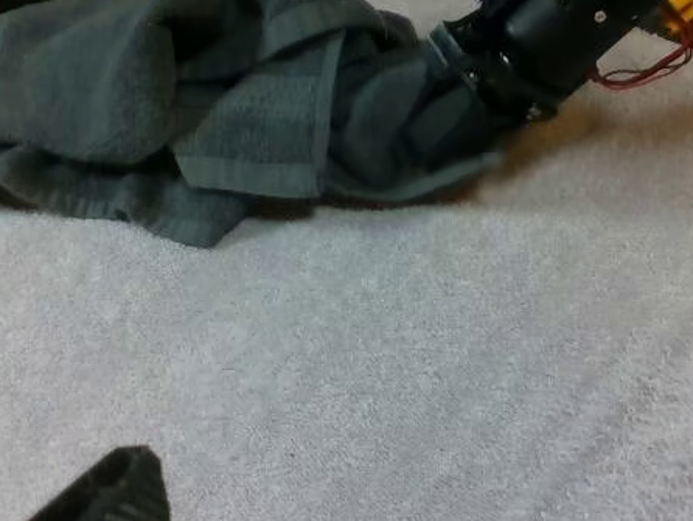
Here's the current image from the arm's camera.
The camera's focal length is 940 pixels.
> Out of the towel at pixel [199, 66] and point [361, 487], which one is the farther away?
the towel at pixel [199, 66]
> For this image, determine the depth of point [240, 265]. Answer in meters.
0.526 m
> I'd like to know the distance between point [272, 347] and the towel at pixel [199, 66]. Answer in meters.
0.186 m
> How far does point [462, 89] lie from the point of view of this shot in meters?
0.539 m
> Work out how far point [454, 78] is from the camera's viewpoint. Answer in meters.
0.540 m
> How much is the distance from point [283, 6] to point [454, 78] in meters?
0.106 m
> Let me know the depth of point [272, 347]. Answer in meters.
0.486 m
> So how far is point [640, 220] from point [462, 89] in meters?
0.127 m
